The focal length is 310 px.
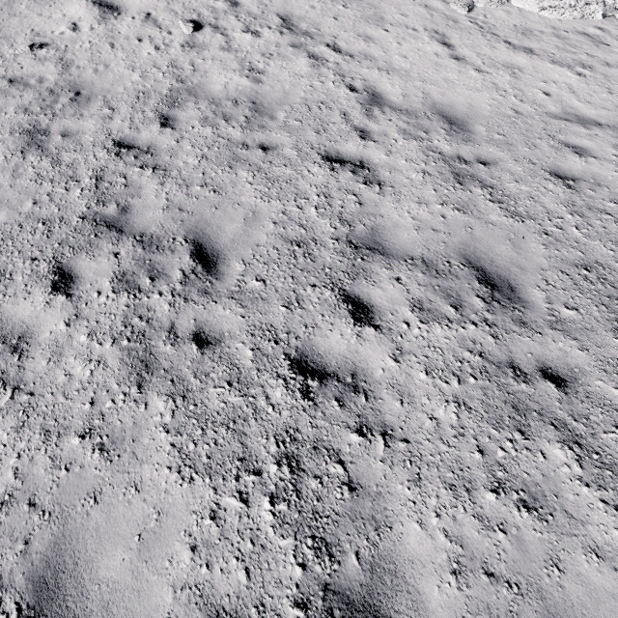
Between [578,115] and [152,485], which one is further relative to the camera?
[578,115]

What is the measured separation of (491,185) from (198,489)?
6229 mm

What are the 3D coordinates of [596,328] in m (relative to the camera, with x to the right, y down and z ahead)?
(3.58, 0.25, 3.85)

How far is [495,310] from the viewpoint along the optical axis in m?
4.01

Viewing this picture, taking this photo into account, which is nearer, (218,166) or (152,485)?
(152,485)

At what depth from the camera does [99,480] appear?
2990 mm

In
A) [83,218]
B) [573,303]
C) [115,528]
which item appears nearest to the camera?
[115,528]

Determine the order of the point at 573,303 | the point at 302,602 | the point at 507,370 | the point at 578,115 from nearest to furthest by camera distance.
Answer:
the point at 302,602
the point at 507,370
the point at 573,303
the point at 578,115

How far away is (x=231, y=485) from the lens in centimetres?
296

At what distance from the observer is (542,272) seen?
4.36 m

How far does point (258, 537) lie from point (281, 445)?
77cm

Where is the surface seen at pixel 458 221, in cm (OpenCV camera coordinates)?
(240, -140, 496)

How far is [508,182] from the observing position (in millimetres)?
5426

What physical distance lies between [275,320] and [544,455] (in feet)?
10.4

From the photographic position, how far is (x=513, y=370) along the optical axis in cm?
355

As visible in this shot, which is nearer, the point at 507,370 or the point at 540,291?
the point at 507,370

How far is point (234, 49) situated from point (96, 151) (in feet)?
15.3

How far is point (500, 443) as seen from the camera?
3127mm

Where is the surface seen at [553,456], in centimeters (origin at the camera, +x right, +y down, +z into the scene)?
(242, 145, 305)

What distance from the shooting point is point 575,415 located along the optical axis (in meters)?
3.27

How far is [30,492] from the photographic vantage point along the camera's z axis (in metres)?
2.94

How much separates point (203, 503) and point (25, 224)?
5.19 meters

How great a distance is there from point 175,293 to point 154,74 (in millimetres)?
6647
